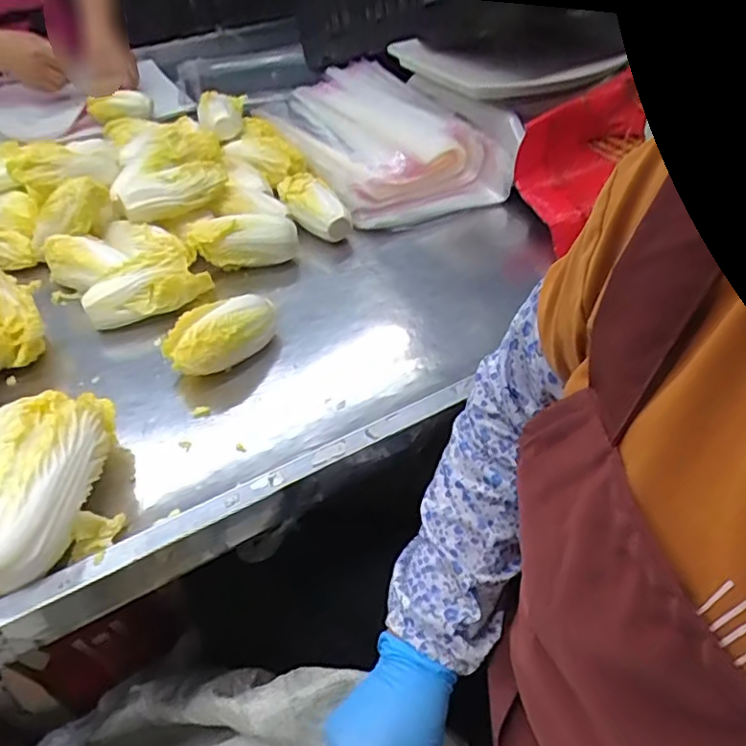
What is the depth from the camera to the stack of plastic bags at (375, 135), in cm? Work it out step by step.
Edges: (261, 108), (506, 200)
Real size across the line of sight: about 37.0 cm
Size in pixels = sqrt((506 - 261)^2 + (200 - 108)^2) = 262 px
Focal length: about 620 px
Distance = focal length * real size / size in pixels = 620 * 37.0 / 262 = 87.6 cm
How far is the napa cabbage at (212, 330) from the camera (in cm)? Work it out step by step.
Edges: (163, 354), (276, 310)
Real size across the line of sight: about 11.4 cm
Size in pixels = sqrt((276 - 163)^2 + (354 - 310)^2) = 121 px
Distance = focal length * real size / size in pixels = 620 * 11.4 / 121 = 58.4 cm
